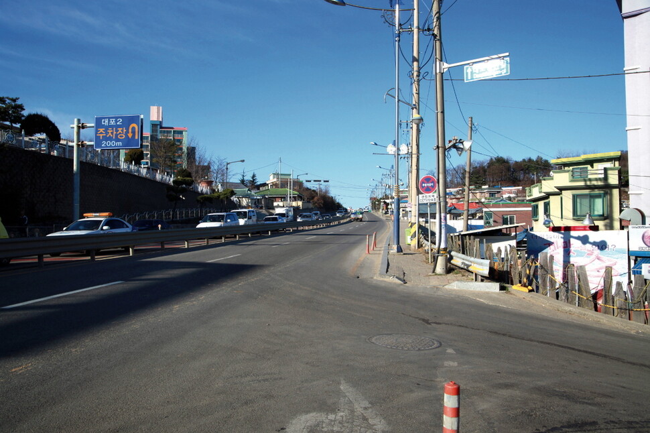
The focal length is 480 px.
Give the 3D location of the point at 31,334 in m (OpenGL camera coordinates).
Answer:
(-4.08, -1.63, -6.62)

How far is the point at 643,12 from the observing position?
26609 millimetres

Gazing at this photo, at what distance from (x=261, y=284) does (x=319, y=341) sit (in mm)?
5418

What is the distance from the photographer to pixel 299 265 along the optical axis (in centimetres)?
1678

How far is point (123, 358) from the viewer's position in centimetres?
571

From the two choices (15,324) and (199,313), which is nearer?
(15,324)

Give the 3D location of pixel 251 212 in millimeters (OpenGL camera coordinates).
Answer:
(-6037, 303, -39250)

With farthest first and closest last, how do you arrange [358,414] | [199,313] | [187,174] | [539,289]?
1. [187,174]
2. [539,289]
3. [199,313]
4. [358,414]

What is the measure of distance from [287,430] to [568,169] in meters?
35.2

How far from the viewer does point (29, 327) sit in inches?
274

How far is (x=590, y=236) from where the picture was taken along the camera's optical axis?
2133 centimetres

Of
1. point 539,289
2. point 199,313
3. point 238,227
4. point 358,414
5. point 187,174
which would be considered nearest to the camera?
point 358,414

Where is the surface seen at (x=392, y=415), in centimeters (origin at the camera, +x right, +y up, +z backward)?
(61, -179, -429)

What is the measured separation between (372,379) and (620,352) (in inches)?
168

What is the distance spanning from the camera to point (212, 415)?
421cm

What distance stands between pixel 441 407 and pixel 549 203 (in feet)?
118

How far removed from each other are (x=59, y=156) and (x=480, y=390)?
34081 millimetres

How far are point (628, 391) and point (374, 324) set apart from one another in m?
3.73

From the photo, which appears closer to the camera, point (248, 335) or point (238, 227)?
point (248, 335)

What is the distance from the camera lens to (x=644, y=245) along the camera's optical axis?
2059 cm

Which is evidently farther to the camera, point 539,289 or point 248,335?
point 539,289

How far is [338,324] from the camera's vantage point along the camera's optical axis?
7926 millimetres

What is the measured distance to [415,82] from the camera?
2292cm
